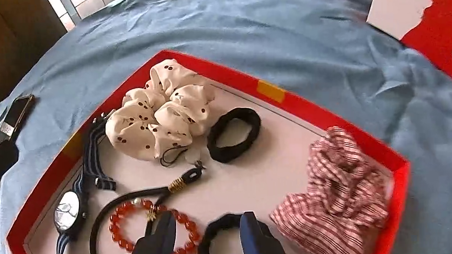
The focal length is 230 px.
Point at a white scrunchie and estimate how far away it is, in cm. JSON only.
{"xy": [161, 116], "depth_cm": 18.2}
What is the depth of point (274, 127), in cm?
19.0
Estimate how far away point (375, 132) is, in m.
0.18
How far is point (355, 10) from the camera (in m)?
0.27
